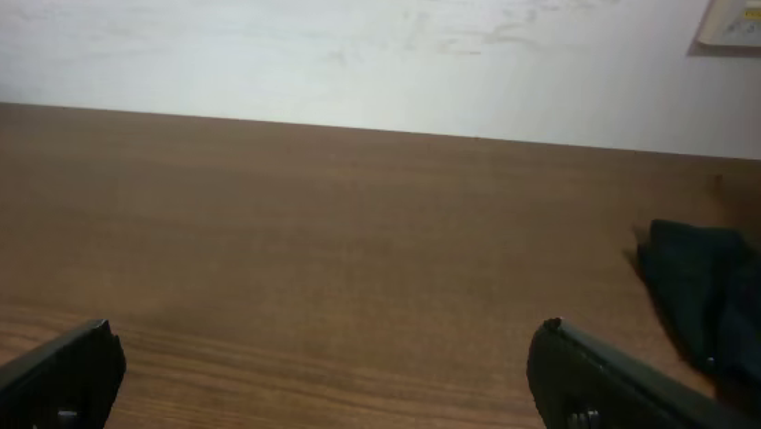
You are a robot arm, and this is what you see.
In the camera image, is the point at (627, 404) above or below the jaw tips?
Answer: below
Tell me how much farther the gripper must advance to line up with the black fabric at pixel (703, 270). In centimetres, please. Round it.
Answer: 20
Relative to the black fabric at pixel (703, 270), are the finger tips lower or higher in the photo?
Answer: lower
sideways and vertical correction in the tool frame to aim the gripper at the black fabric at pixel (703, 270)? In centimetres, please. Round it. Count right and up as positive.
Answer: (29, -13)
